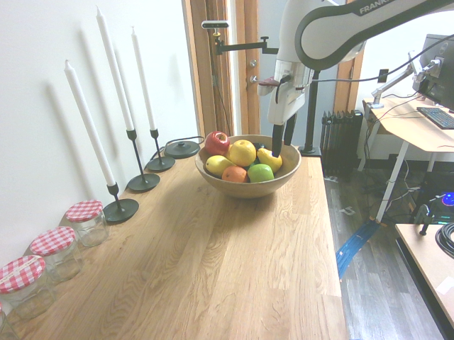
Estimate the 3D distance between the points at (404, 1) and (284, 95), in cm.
23.9
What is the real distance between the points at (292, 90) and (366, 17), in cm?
20.0
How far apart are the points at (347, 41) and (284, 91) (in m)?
0.155
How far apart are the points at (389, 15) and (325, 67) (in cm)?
11.4
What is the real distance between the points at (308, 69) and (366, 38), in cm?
16.2
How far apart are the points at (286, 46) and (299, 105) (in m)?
0.159
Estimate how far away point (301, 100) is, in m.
0.711
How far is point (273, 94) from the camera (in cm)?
58.8
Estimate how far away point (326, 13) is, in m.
0.455
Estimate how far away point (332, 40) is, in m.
0.458
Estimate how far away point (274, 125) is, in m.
0.648
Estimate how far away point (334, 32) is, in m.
0.453
